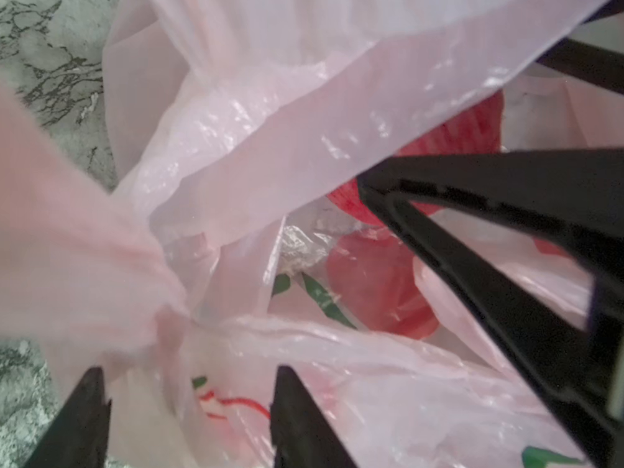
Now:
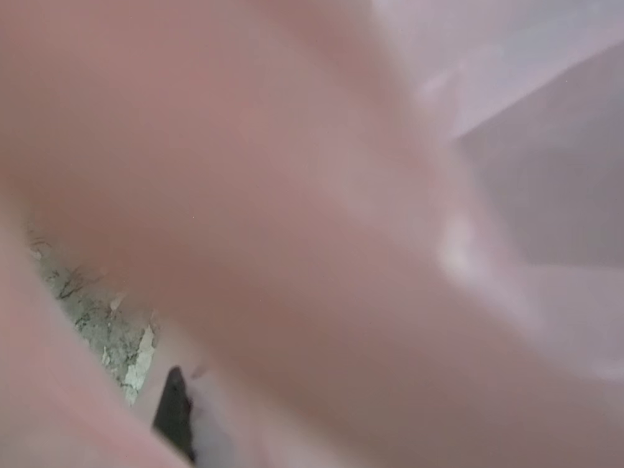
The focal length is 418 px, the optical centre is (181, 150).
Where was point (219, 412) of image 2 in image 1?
moved
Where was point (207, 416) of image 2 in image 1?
moved
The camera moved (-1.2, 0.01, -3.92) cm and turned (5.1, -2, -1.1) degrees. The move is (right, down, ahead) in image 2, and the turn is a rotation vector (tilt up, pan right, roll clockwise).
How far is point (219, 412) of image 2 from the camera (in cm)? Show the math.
In image 1: it moved, so can't triangulate
Estimated depth ≈ 7.5 cm
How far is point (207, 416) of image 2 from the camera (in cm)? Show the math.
In image 1: it moved, so can't triangulate
Estimated depth ≈ 7.4 cm
